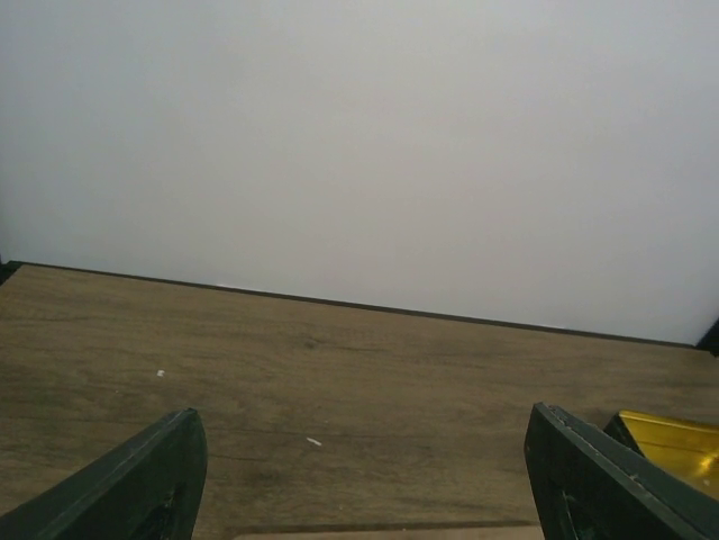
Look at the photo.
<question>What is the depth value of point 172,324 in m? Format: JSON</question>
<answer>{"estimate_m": 0.540}</answer>
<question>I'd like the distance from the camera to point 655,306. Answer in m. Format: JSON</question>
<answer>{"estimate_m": 0.777}</answer>
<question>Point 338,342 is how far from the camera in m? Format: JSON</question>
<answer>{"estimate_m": 0.583}</answer>
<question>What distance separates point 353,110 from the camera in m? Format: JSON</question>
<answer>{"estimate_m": 0.540}</answer>
